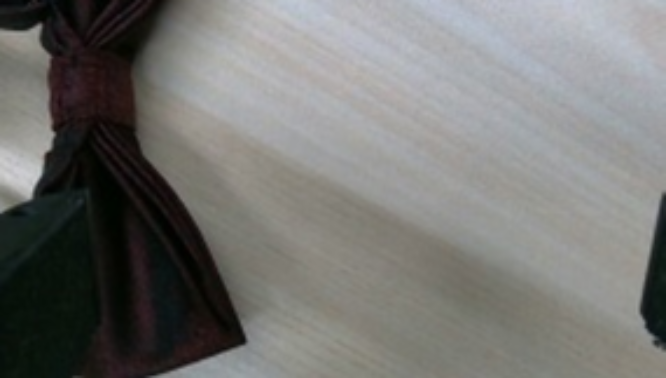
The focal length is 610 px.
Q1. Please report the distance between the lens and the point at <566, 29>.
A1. 5.7 in.

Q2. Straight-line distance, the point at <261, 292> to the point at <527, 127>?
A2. My estimate is 3.0 in.

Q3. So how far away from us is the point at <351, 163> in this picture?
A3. Close to 5.8 in.

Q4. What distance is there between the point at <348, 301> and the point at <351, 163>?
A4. ~1.3 in

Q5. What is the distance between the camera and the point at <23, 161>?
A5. 5.9 in from the camera.

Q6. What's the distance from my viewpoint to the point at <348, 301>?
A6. Roughly 5.8 in.

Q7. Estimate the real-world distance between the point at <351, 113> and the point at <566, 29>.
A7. Roughly 2.2 in.

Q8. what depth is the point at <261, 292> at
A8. The depth is 5.8 in.

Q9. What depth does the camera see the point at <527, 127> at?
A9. Estimated at 5.8 in.

